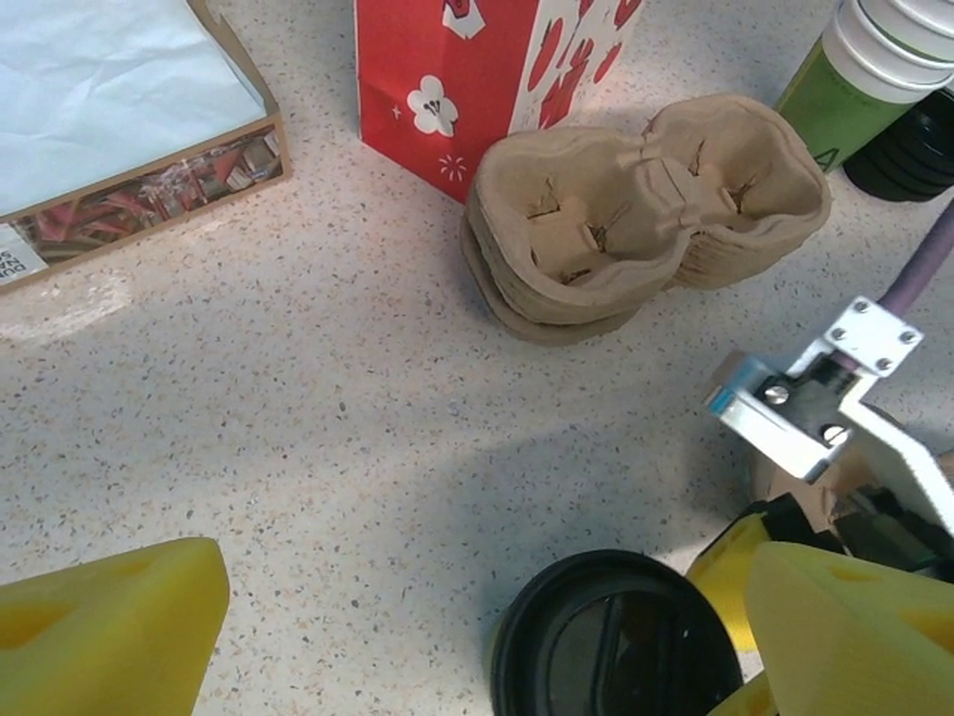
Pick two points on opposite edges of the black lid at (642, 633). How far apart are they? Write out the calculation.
Actual size: about 8.1 cm
Endpoints: (498, 633), (725, 633)
Size in pixels = 725 - 498 = 227 px
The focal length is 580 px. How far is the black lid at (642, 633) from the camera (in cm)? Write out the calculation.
Distance = focal length * actual size / size in pixels = 580 * 8.1 / 227 = 20.7 cm
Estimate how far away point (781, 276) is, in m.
0.422
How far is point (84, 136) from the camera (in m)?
0.340
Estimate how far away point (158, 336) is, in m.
0.331
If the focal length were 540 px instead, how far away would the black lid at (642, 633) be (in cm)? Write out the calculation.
Distance = focal length * actual size / size in pixels = 540 * 8.1 / 227 = 19.3 cm
